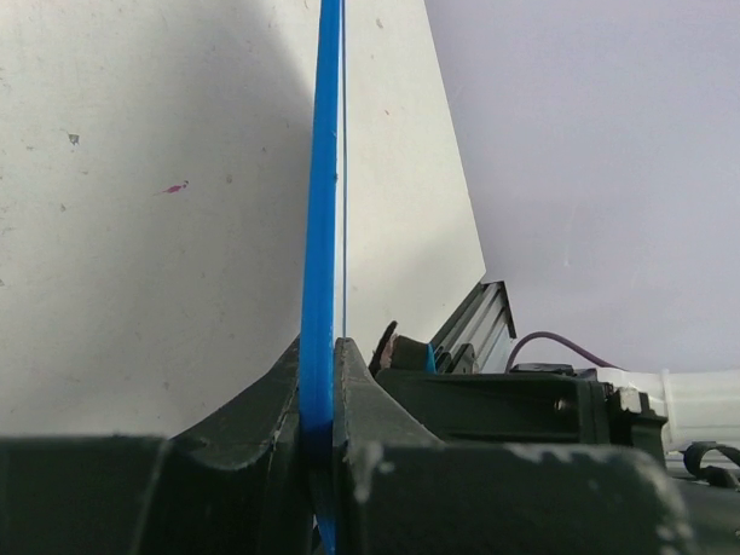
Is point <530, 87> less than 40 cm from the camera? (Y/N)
N
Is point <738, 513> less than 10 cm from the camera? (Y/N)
N
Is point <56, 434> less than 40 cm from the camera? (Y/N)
Y
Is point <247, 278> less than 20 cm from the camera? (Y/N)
N
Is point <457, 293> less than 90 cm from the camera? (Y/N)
Y
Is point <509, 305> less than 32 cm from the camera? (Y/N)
N
